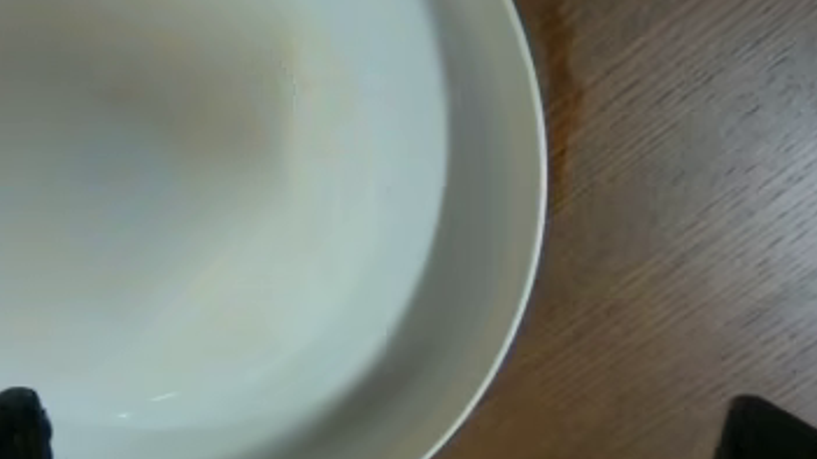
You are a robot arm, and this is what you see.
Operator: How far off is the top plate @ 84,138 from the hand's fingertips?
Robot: approximately 11.7 cm
